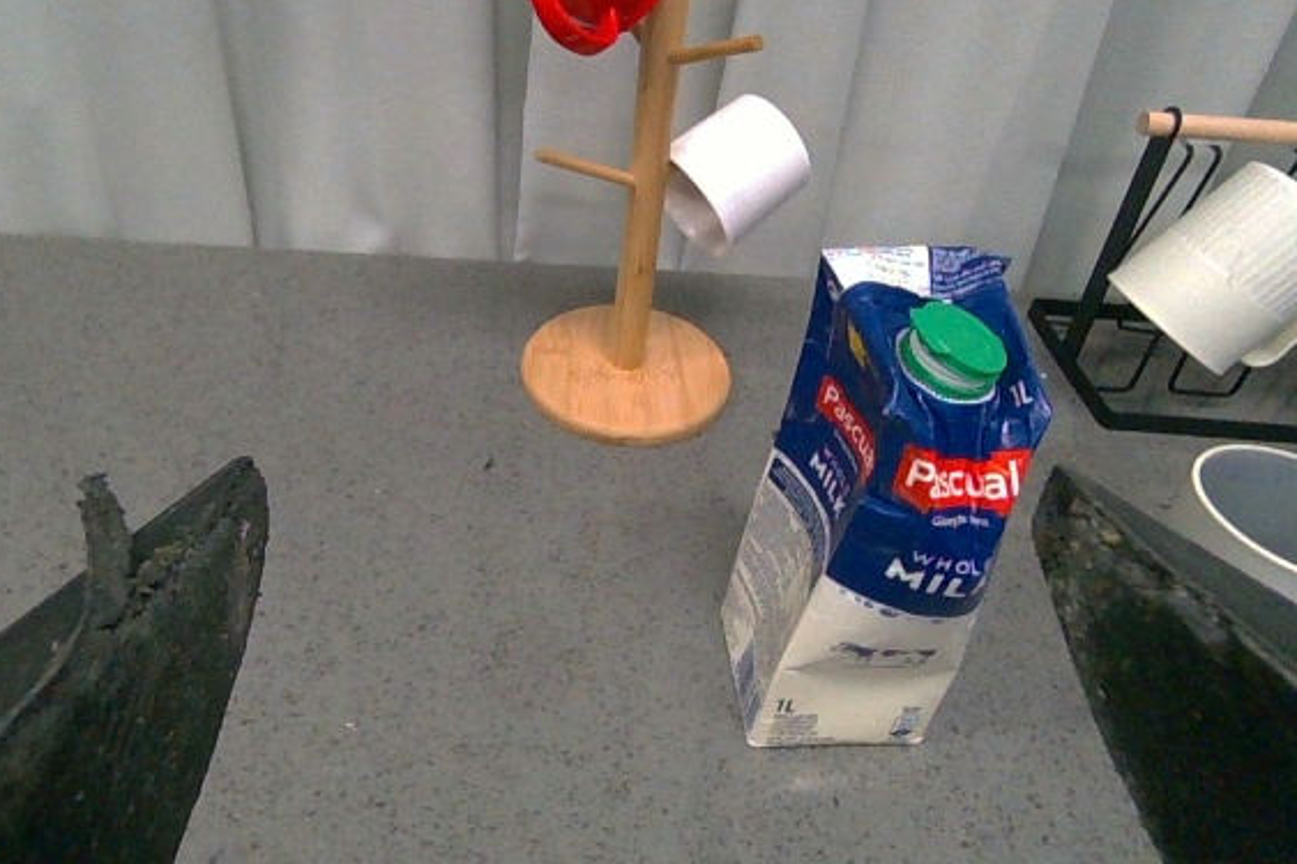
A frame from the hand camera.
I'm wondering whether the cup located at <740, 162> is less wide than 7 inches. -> Yes.
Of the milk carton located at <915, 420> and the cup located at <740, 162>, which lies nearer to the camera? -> The milk carton is closest.
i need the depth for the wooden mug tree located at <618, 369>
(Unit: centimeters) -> 57.3 centimeters or so.
